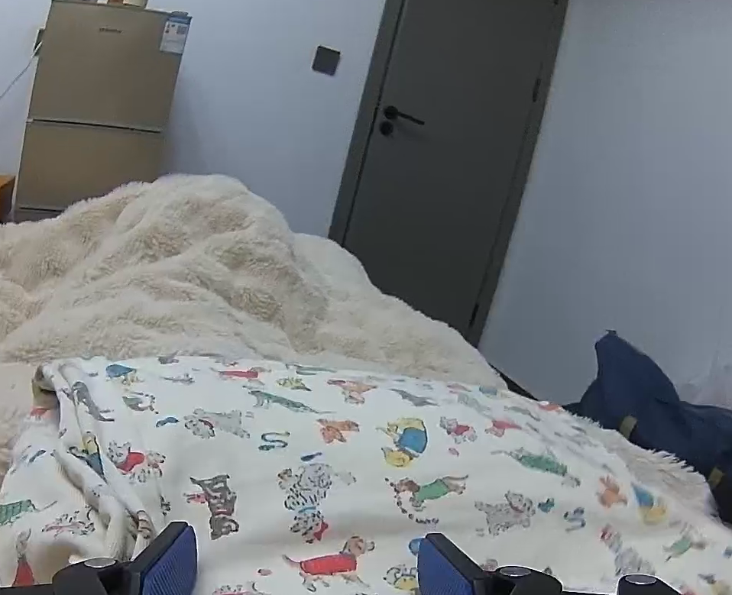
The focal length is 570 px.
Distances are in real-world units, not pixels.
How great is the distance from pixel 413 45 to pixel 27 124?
1.386m

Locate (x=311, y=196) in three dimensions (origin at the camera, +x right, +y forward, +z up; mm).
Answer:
(-193, 2086, 373)

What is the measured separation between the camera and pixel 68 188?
1382 mm

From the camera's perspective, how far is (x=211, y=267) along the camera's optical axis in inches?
20.59

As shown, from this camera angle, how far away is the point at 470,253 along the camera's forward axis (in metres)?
2.410

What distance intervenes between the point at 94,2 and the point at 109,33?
0.348 feet

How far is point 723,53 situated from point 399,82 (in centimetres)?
120.6

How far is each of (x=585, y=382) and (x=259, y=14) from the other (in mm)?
1748

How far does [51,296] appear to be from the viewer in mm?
523

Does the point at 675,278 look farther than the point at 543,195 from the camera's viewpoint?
No

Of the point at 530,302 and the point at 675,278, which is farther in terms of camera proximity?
the point at 530,302

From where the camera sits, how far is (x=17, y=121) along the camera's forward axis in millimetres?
1593

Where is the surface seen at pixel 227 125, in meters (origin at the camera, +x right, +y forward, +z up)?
(-0.459, 1.894, 0.608)

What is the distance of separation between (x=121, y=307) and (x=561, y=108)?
2278 millimetres

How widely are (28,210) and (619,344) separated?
159.4 cm

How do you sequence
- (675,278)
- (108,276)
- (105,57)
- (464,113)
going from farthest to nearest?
(464,113)
(675,278)
(105,57)
(108,276)

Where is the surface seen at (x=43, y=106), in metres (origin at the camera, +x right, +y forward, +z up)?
(-0.816, 1.292, 0.546)

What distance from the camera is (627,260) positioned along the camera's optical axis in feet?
6.317

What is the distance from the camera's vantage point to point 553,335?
219.9cm

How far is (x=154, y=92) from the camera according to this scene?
55.60 inches

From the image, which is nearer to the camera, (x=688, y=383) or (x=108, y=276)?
(x=108, y=276)

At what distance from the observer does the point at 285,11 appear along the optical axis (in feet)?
6.066

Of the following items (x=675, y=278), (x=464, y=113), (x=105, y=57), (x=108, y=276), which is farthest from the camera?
(x=464, y=113)
